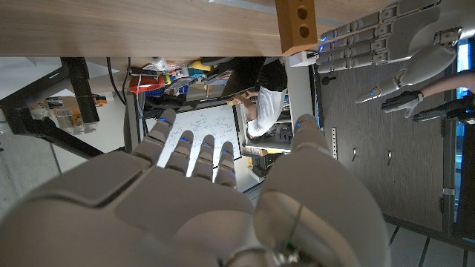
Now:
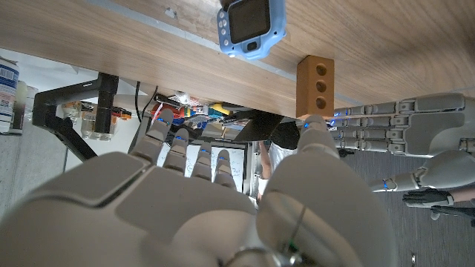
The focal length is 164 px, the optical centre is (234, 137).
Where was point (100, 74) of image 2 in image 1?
[63, 59]
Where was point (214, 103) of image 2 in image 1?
[192, 61]
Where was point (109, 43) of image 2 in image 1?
[66, 18]
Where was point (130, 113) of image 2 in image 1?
[104, 98]
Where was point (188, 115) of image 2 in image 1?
[168, 82]
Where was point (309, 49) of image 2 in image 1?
out of view
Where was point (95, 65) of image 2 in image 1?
[53, 50]
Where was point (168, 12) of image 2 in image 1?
out of view
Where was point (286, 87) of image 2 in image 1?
[265, 23]
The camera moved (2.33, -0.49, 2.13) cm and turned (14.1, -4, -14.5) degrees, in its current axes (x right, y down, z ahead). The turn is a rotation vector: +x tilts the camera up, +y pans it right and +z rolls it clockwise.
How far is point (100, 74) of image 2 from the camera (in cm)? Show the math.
In image 1: (63, 59)
Lens distortion: small, but non-square pixels can throw off triangulation
Estimated depth ≈ 45.3 cm
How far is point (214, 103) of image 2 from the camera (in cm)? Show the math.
In image 1: (192, 61)
Lens distortion: small, but non-square pixels can throw off triangulation
Estimated depth ≈ 80.0 cm
